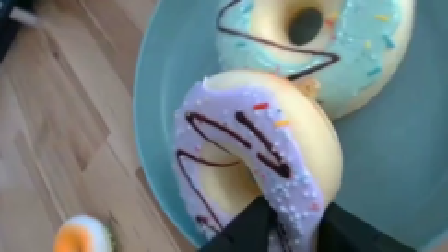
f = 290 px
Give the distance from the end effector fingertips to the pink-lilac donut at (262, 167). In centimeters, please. Roughly 2.5 centimetres.
